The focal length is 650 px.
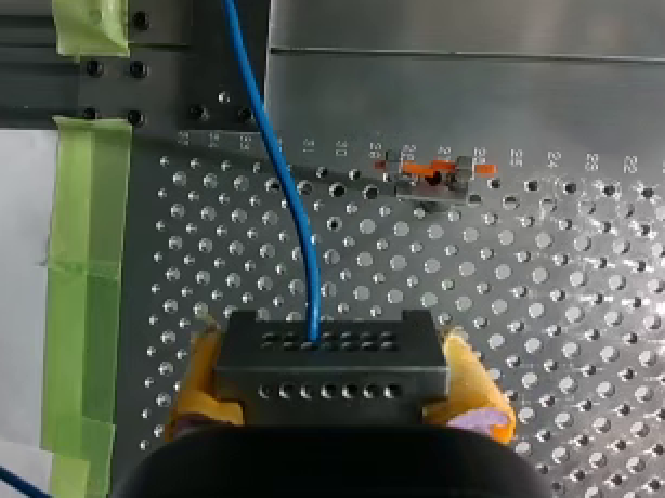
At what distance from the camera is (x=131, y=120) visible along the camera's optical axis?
409 mm

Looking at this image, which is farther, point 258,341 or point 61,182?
point 61,182

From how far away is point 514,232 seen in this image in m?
0.374

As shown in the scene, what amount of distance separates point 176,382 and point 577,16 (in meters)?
0.318

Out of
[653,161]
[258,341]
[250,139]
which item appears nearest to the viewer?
[258,341]

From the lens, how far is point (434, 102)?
0.381 meters

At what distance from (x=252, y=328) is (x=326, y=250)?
0.266 metres

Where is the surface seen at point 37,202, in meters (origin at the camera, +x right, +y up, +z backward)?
(-0.192, 0.030, -0.423)

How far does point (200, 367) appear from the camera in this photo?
124 millimetres

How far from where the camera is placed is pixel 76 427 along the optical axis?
1.379 feet

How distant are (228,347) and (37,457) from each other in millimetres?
372

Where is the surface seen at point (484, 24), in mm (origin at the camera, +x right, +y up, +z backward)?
(86, 127, -376)

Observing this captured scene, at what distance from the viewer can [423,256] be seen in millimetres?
382

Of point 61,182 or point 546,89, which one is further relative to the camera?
point 61,182

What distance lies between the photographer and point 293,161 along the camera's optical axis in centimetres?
39.5

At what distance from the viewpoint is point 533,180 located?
373 millimetres

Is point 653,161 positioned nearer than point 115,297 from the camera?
Yes

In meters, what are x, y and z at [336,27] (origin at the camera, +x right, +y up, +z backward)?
(0.002, 0.131, -0.390)

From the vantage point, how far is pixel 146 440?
1.354 ft

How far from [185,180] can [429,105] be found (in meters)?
0.156

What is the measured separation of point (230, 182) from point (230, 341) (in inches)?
11.33

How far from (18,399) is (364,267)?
0.248 meters

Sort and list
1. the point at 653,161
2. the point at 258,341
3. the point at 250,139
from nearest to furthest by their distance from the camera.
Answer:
the point at 258,341 → the point at 653,161 → the point at 250,139
